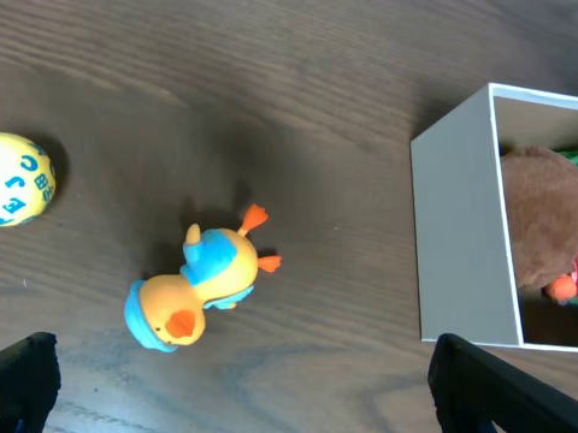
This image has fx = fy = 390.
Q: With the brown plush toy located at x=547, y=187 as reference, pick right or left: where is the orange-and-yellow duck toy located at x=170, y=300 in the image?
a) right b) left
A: b
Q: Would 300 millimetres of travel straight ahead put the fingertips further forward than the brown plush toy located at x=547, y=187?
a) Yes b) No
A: a
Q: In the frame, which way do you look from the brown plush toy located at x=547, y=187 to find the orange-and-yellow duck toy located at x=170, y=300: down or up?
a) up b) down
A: b
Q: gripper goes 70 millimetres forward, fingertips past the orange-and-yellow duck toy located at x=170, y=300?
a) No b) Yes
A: a
